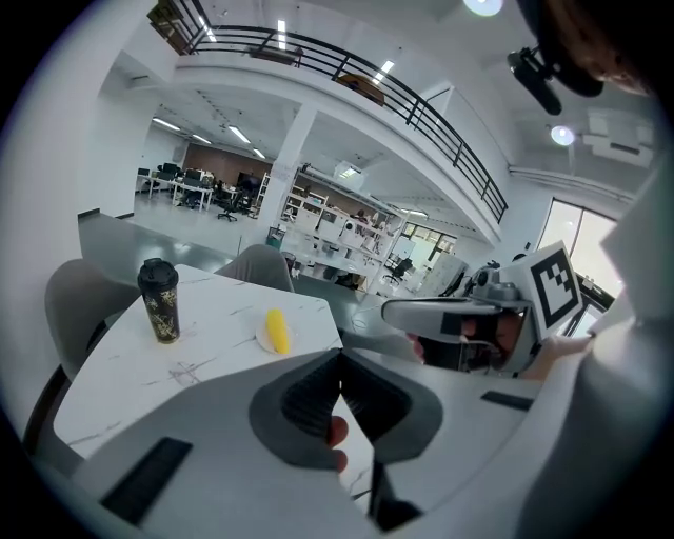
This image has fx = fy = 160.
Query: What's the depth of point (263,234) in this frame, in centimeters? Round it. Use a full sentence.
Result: The z-distance from the camera to point (263,234) is 205 centimetres.
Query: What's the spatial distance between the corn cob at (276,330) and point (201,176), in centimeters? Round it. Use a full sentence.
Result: The corn cob at (276,330) and point (201,176) are 605 centimetres apart.
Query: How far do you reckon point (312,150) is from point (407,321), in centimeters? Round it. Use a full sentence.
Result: The real-world distance between point (312,150) and point (407,321) is approximately 461 centimetres.
